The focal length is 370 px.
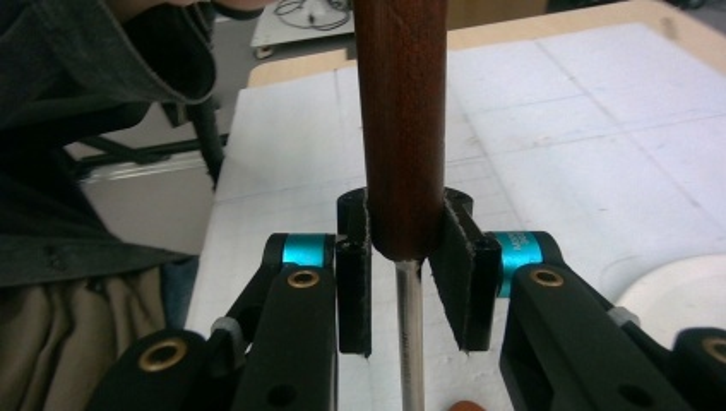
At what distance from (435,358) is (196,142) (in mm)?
1493

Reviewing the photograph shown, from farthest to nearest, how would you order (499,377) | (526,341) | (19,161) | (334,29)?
(334,29) → (19,161) → (499,377) → (526,341)

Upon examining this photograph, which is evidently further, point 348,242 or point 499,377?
point 499,377

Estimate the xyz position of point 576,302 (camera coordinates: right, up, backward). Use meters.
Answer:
(0.035, -0.016, -0.061)

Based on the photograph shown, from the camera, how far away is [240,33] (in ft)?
7.190

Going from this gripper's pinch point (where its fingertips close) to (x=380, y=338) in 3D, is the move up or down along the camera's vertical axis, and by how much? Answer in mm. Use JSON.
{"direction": "down", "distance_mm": 77}

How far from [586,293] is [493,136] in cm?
30.7

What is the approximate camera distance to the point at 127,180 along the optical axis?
4.691 ft

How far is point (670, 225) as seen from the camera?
260 millimetres

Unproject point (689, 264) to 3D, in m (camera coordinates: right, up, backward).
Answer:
(0.201, -0.037, -0.228)

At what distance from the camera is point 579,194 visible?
28.8 centimetres

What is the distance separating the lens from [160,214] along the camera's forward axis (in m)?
1.277

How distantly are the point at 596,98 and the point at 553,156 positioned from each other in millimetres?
104

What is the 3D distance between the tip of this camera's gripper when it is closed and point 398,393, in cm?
14.0

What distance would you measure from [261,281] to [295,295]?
1.5 cm

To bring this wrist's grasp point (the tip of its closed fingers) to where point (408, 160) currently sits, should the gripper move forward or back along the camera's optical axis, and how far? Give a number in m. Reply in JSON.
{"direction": "back", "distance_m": 0.032}

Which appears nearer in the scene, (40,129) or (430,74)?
(430,74)

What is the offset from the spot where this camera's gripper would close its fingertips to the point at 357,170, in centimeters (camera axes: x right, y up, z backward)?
(-1.5, 3.7, -22.6)

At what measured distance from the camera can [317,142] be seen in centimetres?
37.3

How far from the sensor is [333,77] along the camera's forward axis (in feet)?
1.505

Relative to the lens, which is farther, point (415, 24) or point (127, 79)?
point (127, 79)

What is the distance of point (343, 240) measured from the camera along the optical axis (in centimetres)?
7.9

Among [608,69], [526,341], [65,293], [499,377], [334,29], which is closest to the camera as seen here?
[526,341]

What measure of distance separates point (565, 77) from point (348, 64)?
0.269 meters

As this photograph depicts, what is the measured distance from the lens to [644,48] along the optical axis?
0.418 metres

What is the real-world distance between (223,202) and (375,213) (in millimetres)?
276

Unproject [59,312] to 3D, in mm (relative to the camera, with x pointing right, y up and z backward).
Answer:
(-221, -79, -268)
